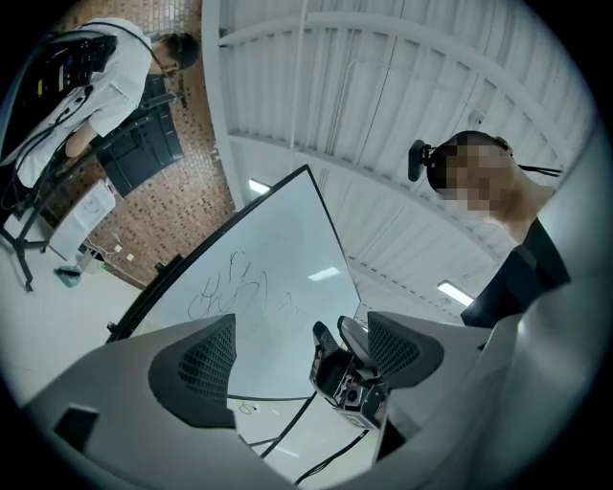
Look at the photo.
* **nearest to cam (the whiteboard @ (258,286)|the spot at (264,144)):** The whiteboard @ (258,286)
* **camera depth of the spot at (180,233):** 2.07 m
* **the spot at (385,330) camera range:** 0.07 m
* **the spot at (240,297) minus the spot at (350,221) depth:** -1.86 m
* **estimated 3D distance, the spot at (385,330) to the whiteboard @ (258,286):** 0.44 m
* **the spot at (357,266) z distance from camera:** 2.82 m
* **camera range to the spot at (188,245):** 2.32 m
